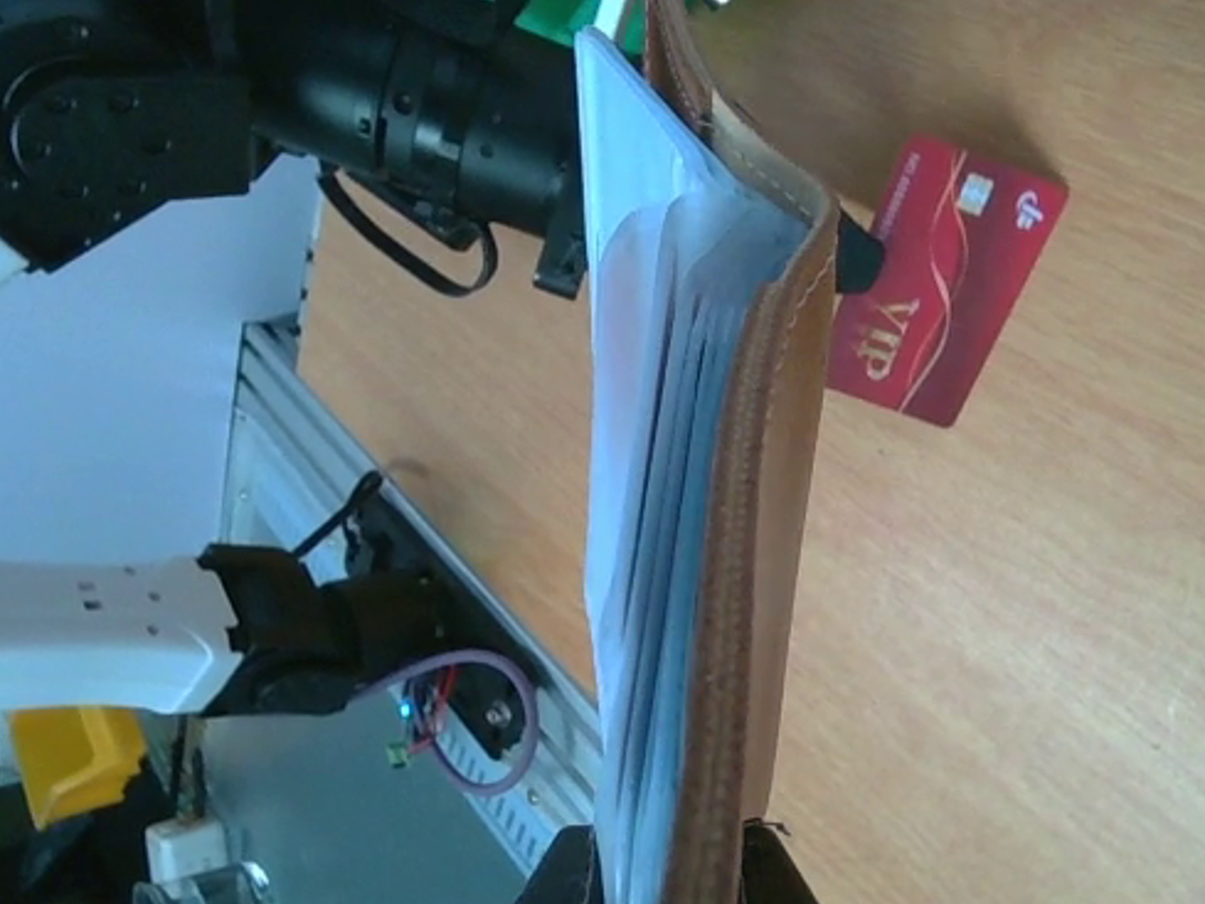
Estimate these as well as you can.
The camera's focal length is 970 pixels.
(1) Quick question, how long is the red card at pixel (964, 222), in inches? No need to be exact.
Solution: Roughly 3 inches.
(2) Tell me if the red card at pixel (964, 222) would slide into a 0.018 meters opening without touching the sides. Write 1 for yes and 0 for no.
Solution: 0
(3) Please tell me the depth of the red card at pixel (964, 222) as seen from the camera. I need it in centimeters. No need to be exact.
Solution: Roughly 30 centimeters.
